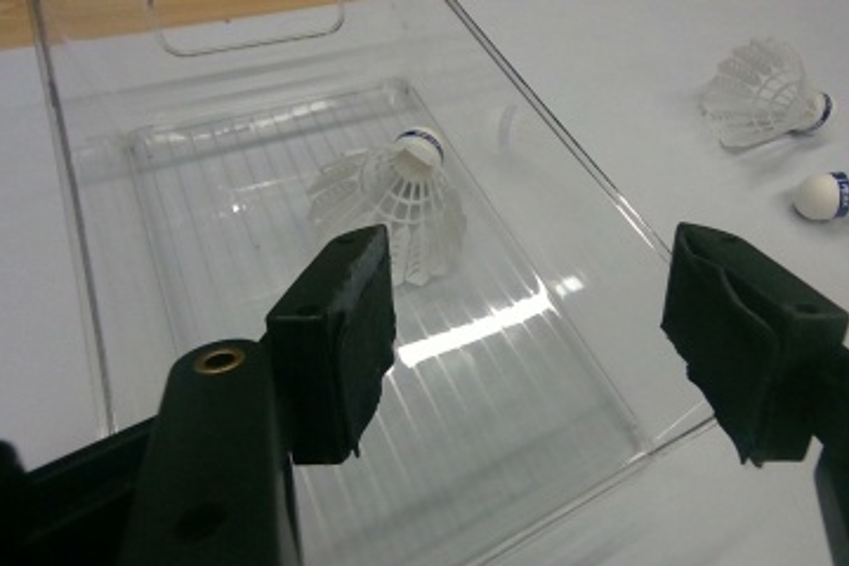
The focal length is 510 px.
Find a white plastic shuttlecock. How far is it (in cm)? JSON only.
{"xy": [760, 100], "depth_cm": 32.6}
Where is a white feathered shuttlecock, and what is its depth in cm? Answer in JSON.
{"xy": [385, 185], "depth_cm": 24.2}
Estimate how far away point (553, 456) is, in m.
0.198
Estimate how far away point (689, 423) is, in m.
0.216
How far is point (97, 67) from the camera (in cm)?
28.3
